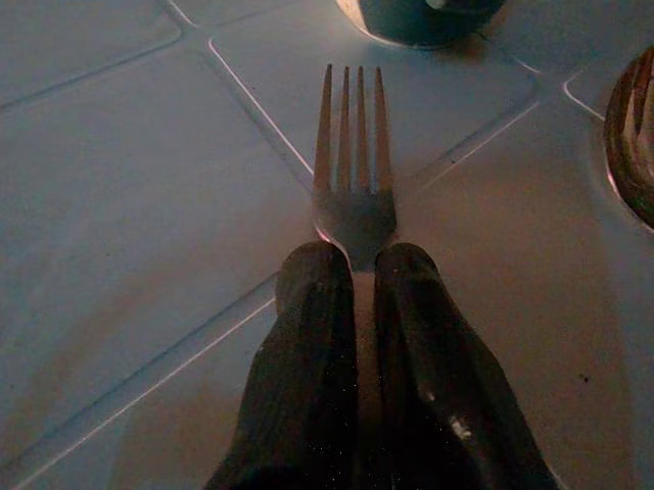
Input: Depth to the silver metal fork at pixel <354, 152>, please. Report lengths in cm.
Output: 12.9 cm
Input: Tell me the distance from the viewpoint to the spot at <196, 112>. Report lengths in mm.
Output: 137 mm
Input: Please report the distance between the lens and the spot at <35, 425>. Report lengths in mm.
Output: 88 mm
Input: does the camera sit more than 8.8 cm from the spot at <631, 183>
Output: yes
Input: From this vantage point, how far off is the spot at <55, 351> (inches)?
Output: 3.8 in
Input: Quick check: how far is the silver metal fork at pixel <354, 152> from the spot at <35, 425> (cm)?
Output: 10.5 cm
